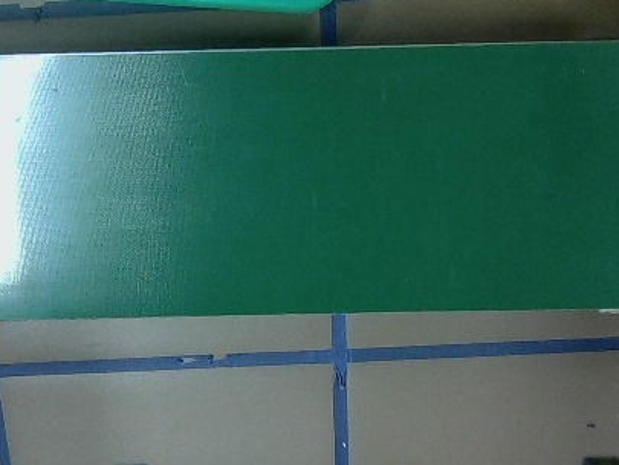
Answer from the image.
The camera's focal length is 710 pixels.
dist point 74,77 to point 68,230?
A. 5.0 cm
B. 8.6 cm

B

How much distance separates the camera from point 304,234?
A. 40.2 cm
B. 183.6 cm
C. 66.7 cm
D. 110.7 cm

A

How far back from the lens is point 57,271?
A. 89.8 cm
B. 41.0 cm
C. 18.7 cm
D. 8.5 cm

B

